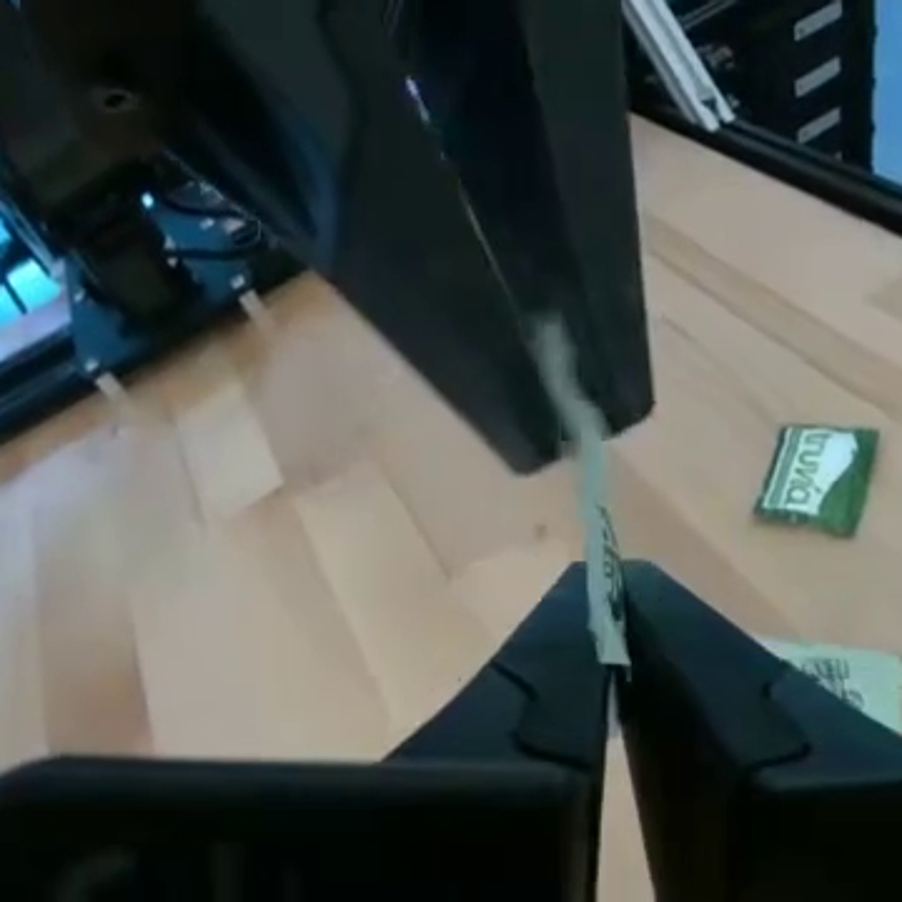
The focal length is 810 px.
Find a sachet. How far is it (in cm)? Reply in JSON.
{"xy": [602, 615], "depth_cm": 8.5}
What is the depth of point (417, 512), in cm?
38.2
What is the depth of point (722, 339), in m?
0.397
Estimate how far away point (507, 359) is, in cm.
9.1
